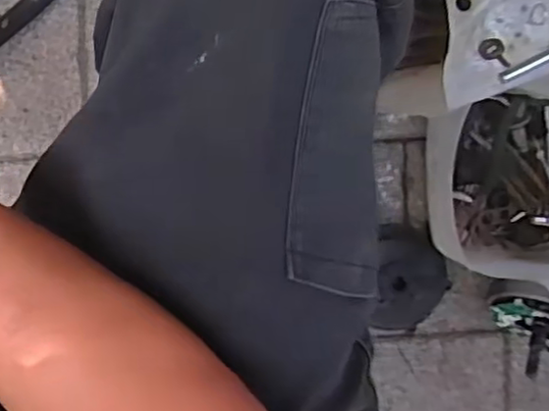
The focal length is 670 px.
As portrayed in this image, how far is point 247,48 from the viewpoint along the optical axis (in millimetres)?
280

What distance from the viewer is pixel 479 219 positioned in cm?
86.4

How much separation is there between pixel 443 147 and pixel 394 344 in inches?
11.11

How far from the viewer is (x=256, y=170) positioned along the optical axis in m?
0.303

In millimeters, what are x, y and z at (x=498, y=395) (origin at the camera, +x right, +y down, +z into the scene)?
(272, 231, 938)

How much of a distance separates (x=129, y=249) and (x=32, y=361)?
70 millimetres

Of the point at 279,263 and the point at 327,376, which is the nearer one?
the point at 279,263

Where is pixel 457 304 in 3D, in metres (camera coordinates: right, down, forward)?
(0.219, 0.116, 0.900)

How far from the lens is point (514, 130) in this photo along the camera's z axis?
2.689 ft

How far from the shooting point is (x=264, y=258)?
12.78 inches

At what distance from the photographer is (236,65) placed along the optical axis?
0.284 meters

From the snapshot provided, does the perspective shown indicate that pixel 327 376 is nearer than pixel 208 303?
No

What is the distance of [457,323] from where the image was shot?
35.99 inches

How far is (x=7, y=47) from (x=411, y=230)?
53.5 cm

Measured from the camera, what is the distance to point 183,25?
0.922 feet

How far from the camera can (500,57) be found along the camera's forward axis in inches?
21.25

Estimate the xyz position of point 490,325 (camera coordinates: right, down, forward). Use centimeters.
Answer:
(25.9, 14.0, 90.6)

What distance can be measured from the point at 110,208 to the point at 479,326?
697 millimetres

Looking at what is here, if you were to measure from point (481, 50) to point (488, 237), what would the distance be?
1.217 feet

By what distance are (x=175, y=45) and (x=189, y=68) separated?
0.012 meters
